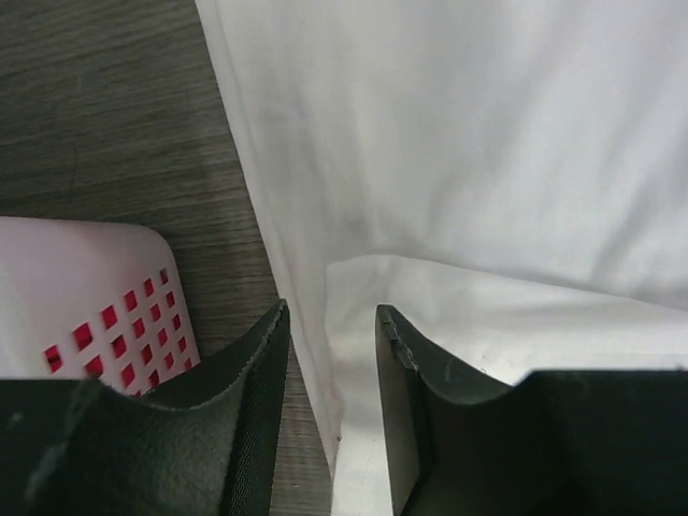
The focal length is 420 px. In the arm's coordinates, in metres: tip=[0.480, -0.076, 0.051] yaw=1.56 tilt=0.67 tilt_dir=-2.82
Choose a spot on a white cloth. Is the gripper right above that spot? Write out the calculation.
White cloth: pixel (492, 144)
Where the gripper would land: (351, 289)
Offset right in the image ≈ 0.050 m
Offset up in the image ≈ 0.058 m
Image right, in the arm's axes = (cos(yaw), sin(yaw)) = (cos(1.56), sin(1.56)) = (0.011, 1.000)
Image up, in the arm's axes = (-sin(yaw), cos(yaw)) = (-1.000, 0.011)
Move = offset right × image right + offset up × image up = 0.050 × (0.011, 1.000) + 0.058 × (-1.000, 0.011) = (-0.057, 0.051) m
Target = tip + move = (0.480, -0.076) + (-0.057, 0.051) = (0.423, -0.025) m
Length of the move = √((-0.057)² + 0.051²) = 0.076 m
Lined up (within 0.02 m)? 0.076 ≥ 0.02, so no
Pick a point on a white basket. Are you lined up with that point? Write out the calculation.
White basket: pixel (94, 305)
Where the gripper would land: (351, 289)
Offset right in the image ≈ -0.063 m
Offset up in the image ≈ 0.010 m, ignoring height (the point only appears below the landing spot because of the viewpoint)
Image right, in the arm's axes = (cos(yaw), sin(yaw)) = (cos(1.56), sin(1.56)) = (0.011, 1.000)
Image up, in the arm's axes = (-sin(yaw), cos(yaw)) = (-1.000, 0.011)
Move = offset right × image right + offset up × image up = -0.063 × (0.011, 1.000) + 0.010 × (-1.000, 0.011) = (-0.011, -0.063) m
Target = tip + move = (0.480, -0.076) + (-0.011, -0.063) = (0.469, -0.139) m
Length of the move = √((-0.011)² + (-0.063)²) = 0.064 m
Lined up (within 0.02 m)? 0.064 ≥ 0.02, so no
